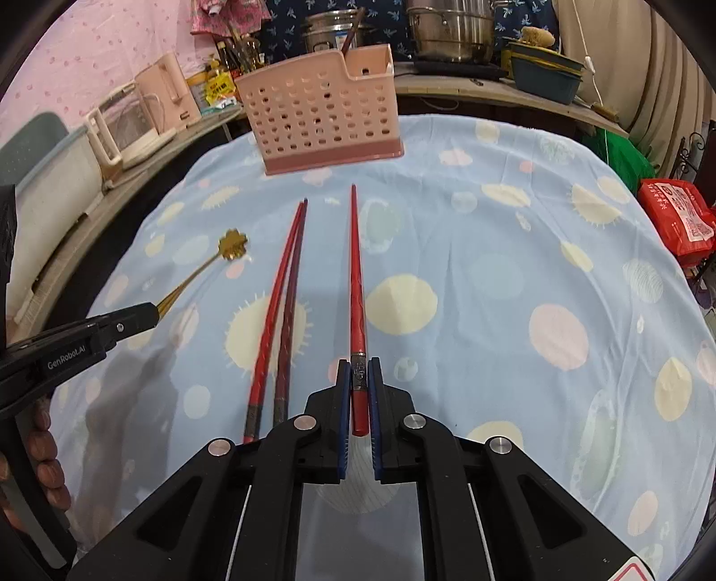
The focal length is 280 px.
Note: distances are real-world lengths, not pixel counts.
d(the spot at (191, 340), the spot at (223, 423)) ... 3.1 inches
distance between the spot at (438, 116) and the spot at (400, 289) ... 11.8 inches
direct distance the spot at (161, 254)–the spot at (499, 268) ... 13.8 inches
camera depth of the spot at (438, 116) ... 12.6 inches
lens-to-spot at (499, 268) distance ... 7.2 inches
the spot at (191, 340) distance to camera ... 7.4 inches
